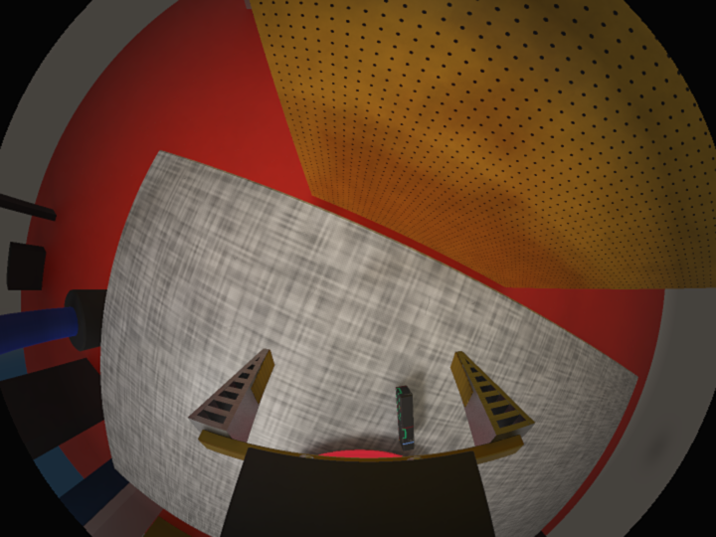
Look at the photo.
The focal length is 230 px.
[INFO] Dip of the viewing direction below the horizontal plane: 85°
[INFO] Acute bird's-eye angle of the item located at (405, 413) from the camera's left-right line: 84°
